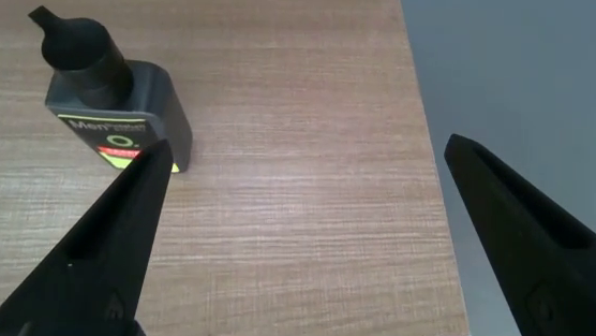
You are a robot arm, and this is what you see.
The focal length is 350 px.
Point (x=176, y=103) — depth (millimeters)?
I'd say 224 mm.
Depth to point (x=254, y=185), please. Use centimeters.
It's about 28.7 cm away.
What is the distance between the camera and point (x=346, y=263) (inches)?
Maybe 10.8 in.
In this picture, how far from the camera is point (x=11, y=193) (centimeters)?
About 25.9 cm from the camera.
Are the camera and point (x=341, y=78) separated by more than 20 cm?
Yep.
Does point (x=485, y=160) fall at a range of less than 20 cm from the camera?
Yep.
